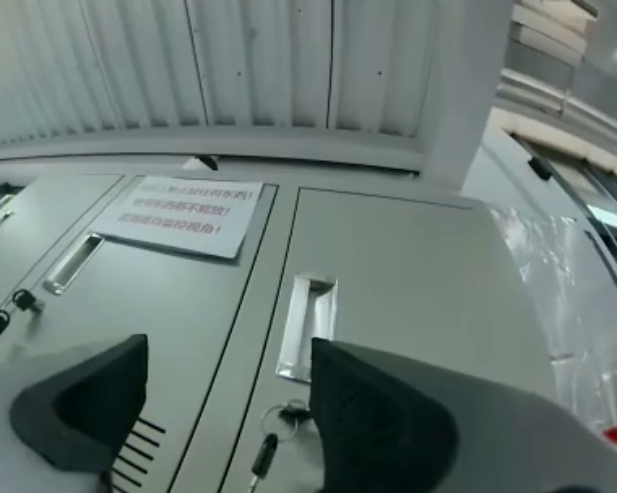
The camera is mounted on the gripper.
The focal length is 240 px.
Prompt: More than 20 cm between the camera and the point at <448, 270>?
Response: yes

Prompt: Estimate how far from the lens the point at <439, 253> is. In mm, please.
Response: 295 mm

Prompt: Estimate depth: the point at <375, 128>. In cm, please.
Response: 133.0 cm

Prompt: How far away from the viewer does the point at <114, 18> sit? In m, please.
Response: 0.745 m

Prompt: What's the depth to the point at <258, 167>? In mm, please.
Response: 1257 mm

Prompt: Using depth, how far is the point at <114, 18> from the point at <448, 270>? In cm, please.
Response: 184.1 cm

